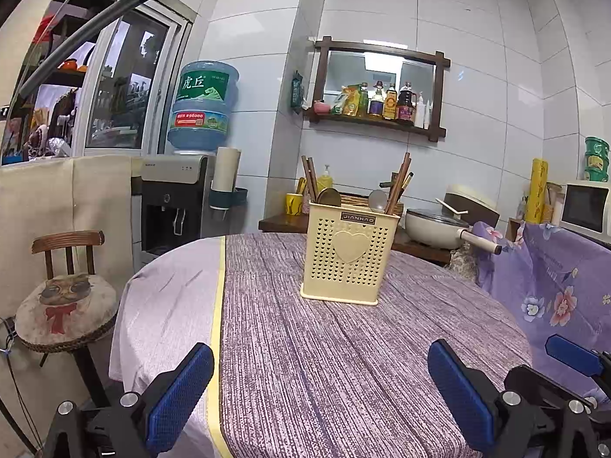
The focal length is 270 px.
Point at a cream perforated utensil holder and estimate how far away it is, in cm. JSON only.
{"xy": [350, 241], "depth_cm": 40.0}
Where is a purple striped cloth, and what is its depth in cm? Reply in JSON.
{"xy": [335, 417], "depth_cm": 20.7}
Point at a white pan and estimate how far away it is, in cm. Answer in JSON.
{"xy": [427, 227], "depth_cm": 95.5}
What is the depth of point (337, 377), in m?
0.260
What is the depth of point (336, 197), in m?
0.434
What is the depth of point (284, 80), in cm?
94.2
